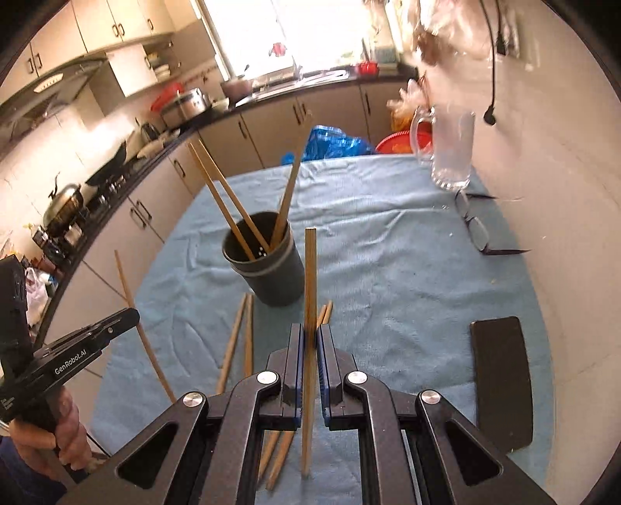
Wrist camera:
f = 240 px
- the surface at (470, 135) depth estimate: 283 mm.
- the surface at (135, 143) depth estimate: 1273 mm.
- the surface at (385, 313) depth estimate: 271 mm.
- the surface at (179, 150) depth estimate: 1189 mm.
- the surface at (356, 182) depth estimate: 449 mm.
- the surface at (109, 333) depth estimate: 148 mm.
